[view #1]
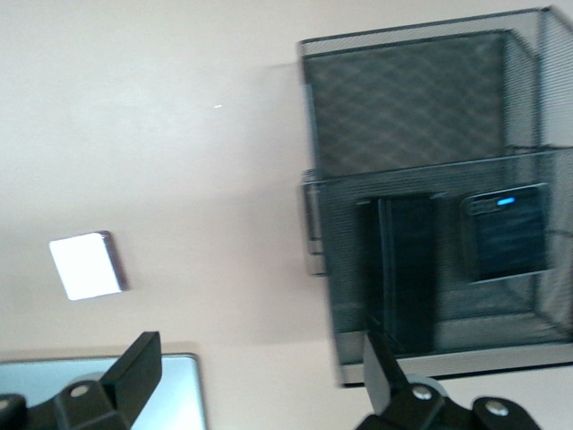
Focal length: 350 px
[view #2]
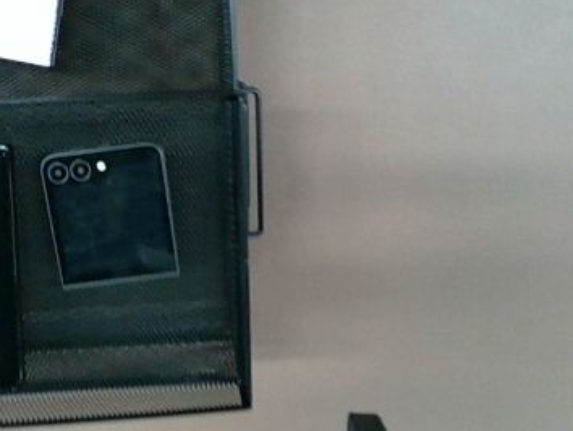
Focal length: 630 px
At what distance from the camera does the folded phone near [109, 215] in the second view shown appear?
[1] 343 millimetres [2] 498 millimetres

2

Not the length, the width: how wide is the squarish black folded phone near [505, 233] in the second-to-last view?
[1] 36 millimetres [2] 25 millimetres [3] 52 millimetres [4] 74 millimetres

4

